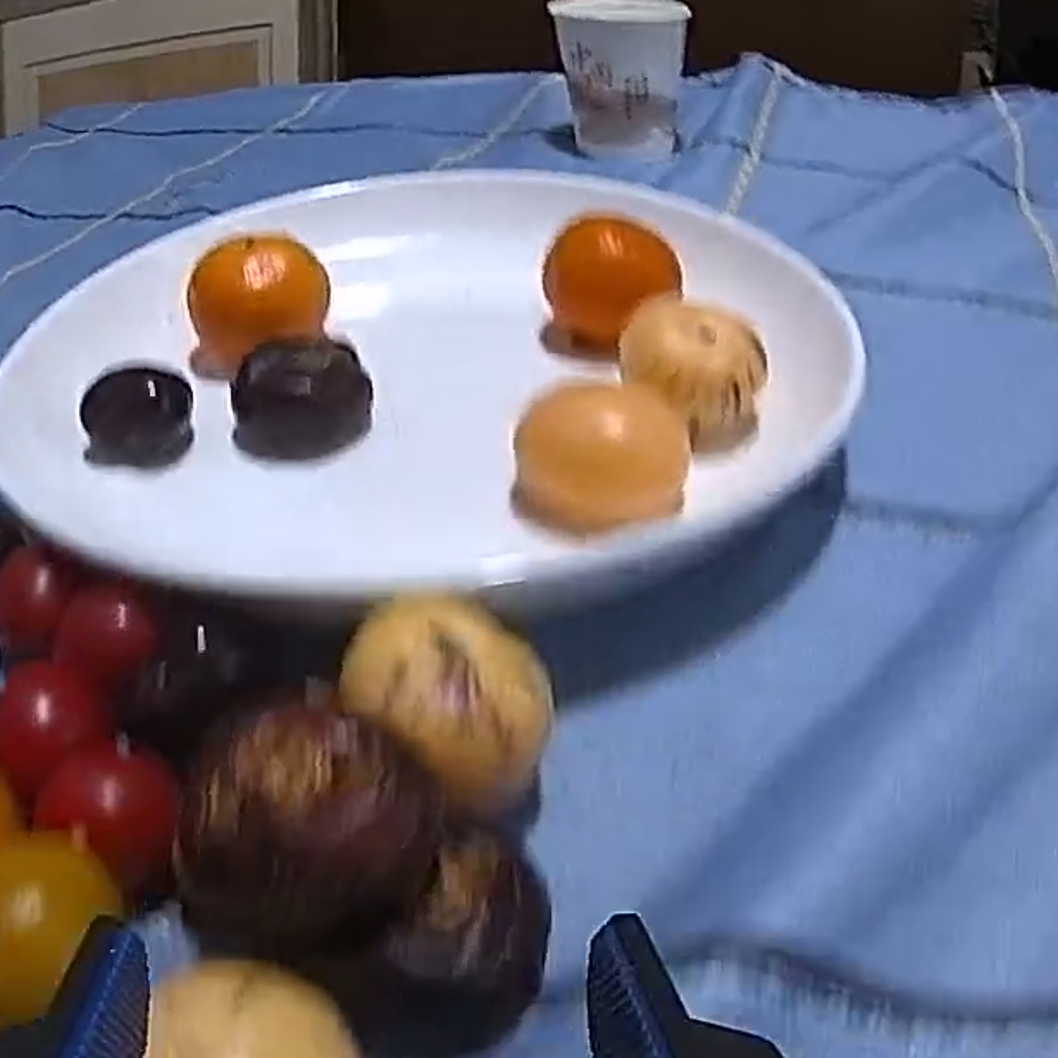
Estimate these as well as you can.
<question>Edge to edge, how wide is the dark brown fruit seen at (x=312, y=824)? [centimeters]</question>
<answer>About 4.0 centimeters, judging by the image.</answer>
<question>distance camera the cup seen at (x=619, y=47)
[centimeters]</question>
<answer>Somewhere near 45.5 centimeters.</answer>
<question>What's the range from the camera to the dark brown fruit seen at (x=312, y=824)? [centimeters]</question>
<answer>The depth is 15.8 centimeters.</answer>
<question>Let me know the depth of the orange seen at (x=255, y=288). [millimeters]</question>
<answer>About 316 millimeters from the camera.</answer>
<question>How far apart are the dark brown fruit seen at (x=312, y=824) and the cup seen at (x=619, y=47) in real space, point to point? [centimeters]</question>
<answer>roughly 46.7 centimeters</answer>
